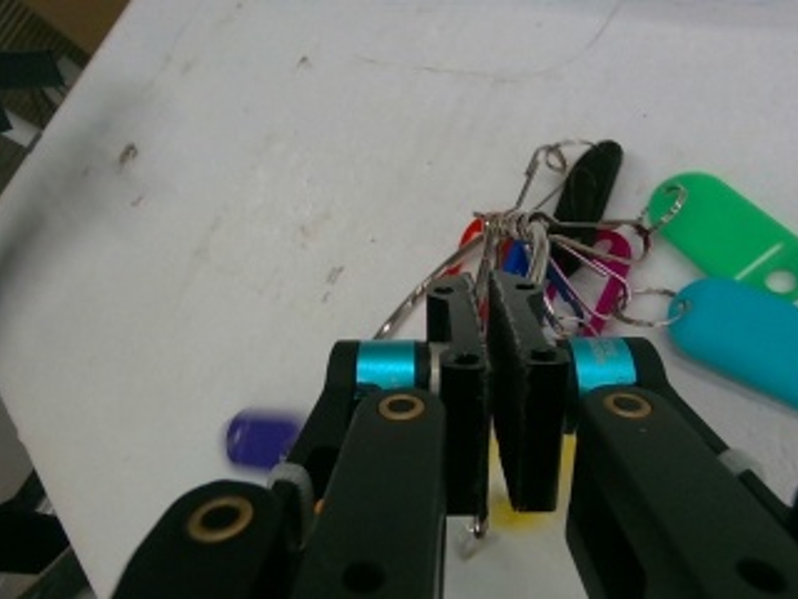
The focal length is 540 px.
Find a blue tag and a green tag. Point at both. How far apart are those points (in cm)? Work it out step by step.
Blue tag: pixel (766, 343), depth ≈ 12.6 cm
Green tag: pixel (729, 238), depth ≈ 14.1 cm
Difference across the image ≈ 2.6 cm
Depth difference = 14.1 − 12.6 = 1.5 cm
Distance = √(difference across the image² + depth difference²) = √(2.6² + 1.5²) = 3.0 cm
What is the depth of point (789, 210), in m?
0.14
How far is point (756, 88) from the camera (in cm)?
15.9
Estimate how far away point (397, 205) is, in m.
0.21
